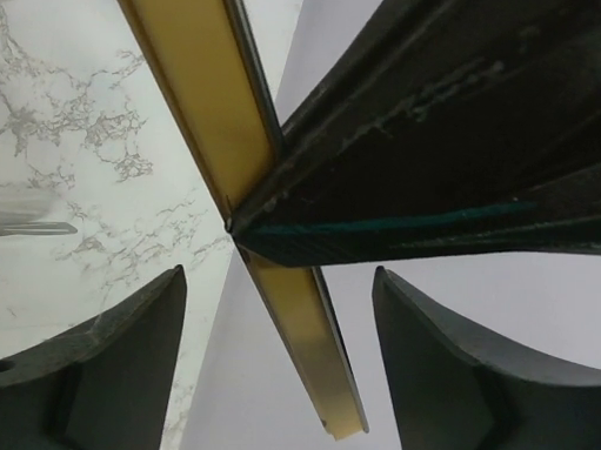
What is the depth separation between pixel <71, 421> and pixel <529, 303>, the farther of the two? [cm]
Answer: 48.1 cm
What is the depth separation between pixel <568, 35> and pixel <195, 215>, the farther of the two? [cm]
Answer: 49.4 cm
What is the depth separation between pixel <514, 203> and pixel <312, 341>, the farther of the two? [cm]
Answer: 4.6 cm
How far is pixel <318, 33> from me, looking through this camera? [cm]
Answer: 67.5 cm
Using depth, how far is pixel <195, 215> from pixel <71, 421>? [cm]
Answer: 47.9 cm
